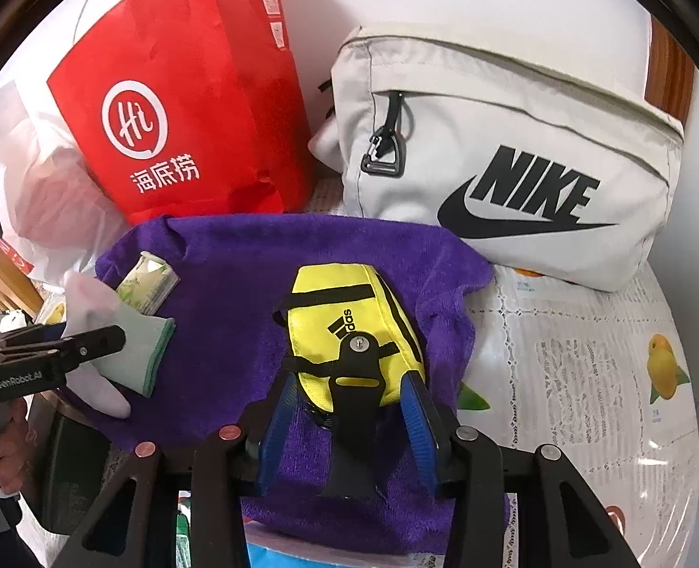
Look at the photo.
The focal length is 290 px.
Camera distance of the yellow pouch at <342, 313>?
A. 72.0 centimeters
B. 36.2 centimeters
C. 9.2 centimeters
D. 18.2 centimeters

D.

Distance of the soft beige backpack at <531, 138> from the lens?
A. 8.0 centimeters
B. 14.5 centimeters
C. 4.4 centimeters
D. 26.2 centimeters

B.

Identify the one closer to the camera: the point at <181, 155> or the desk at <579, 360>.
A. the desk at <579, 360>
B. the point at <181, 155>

A.

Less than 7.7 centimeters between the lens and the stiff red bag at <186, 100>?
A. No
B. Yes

A.

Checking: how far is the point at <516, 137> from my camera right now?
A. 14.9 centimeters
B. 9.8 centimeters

A.

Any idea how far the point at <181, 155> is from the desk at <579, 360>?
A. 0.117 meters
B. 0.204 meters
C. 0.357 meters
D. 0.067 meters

C.

